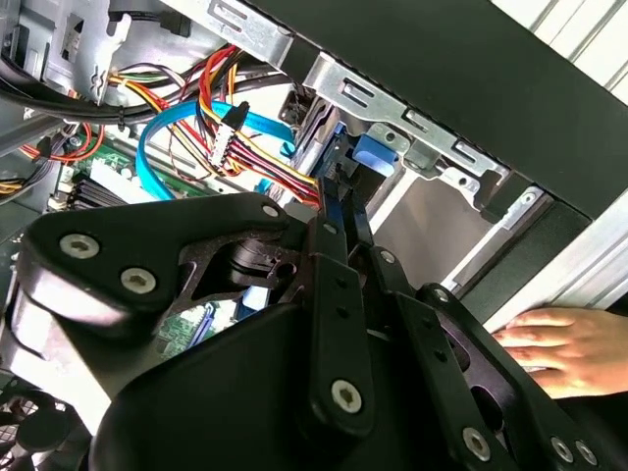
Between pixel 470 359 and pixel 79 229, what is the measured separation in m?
0.099

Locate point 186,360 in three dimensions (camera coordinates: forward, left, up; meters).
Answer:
(0.066, 0.022, -0.022)

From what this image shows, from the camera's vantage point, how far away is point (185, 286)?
3.76 inches

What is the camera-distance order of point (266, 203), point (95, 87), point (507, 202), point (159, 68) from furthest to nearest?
1. point (159, 68)
2. point (95, 87)
3. point (507, 202)
4. point (266, 203)

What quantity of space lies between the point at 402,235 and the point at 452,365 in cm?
19.9

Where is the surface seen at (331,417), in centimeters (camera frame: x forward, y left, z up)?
(6.0, -0.3, -2.8)

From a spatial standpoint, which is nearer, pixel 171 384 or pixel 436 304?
pixel 171 384

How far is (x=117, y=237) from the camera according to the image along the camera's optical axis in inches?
2.98

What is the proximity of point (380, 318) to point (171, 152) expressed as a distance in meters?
0.252

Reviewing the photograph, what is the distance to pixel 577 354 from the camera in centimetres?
36.8

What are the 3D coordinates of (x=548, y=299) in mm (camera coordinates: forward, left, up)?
(389, -238, -67)

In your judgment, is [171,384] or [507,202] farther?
[507,202]

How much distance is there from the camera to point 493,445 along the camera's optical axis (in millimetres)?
68

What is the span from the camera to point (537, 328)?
1.256 feet

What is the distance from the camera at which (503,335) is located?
1.306ft

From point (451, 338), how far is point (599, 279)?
35.7 centimetres

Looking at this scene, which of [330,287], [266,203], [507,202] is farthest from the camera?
[507,202]

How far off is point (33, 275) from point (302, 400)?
5.0cm

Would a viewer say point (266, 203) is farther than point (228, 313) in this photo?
No

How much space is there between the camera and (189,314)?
1.249 feet

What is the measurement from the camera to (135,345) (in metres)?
0.071

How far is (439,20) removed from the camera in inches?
4.51
